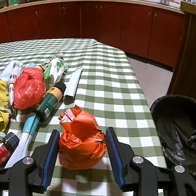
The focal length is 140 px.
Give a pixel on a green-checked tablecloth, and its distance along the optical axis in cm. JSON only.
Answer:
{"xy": [103, 90], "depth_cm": 23.2}

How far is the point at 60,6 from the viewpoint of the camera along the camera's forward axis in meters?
1.494

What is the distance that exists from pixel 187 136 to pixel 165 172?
1.115 ft

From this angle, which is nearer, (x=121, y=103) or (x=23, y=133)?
(x=23, y=133)

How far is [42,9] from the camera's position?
4.304 feet

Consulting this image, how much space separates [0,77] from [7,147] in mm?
153

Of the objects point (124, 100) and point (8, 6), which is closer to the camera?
point (124, 100)

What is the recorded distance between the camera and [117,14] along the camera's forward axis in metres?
1.564

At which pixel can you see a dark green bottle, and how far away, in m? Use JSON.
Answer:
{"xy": [51, 99], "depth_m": 0.185}

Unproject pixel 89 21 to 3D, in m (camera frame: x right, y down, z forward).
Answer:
(-0.104, -1.090, 1.827)

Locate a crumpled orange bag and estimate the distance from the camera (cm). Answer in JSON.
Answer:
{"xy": [81, 144], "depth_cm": 10.1}

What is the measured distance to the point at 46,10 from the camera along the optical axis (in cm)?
136.4

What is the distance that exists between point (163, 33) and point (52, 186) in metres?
1.718

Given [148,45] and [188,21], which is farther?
[148,45]

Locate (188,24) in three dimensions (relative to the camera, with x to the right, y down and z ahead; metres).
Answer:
(0.365, -0.281, 0.424)

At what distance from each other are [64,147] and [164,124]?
308 mm

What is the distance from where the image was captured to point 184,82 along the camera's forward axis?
552 mm

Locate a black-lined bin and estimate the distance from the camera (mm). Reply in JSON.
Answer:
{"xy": [190, 134], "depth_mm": 331}

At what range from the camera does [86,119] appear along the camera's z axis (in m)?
0.114

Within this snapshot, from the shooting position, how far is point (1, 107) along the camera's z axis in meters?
0.173

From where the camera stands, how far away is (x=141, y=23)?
1.473 metres

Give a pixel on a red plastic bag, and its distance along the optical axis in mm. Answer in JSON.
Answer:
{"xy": [29, 90], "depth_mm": 160}
